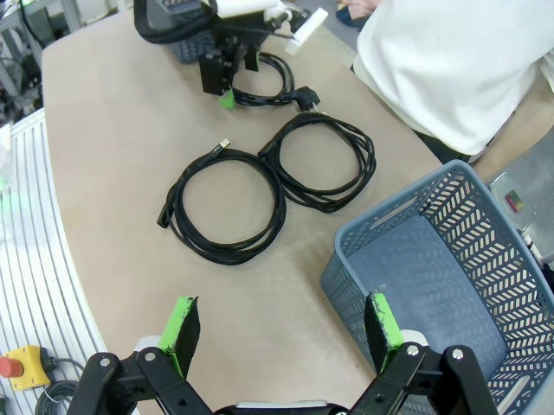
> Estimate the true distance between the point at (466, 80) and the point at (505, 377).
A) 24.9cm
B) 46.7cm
B)
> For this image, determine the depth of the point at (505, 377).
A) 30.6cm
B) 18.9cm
A)
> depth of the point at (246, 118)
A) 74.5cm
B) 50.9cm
B)
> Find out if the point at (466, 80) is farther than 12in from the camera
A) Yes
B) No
A)
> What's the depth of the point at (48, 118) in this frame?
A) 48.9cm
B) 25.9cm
A)
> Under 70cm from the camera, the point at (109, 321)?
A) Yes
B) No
A)
